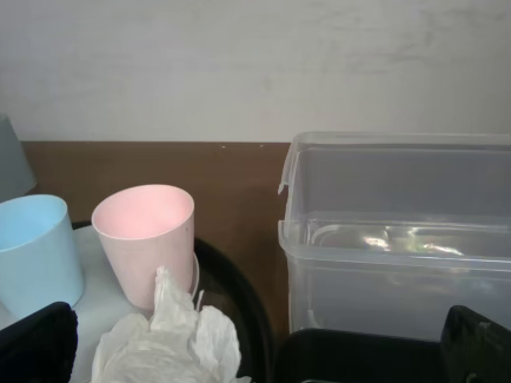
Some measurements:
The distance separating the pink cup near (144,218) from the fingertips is 25.5 centimetres.
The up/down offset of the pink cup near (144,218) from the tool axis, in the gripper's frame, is 9.4 centimetres down.
